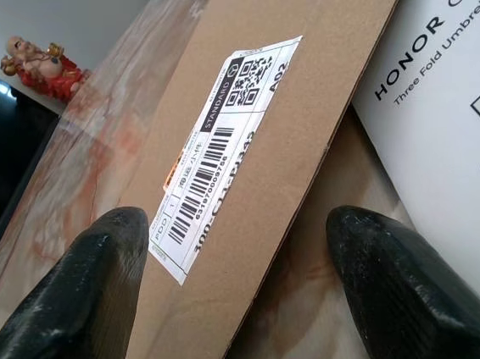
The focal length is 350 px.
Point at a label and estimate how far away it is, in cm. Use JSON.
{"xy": [215, 152], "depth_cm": 15.2}
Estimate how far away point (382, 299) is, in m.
0.071
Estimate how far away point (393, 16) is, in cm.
10.3
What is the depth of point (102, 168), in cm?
33.5
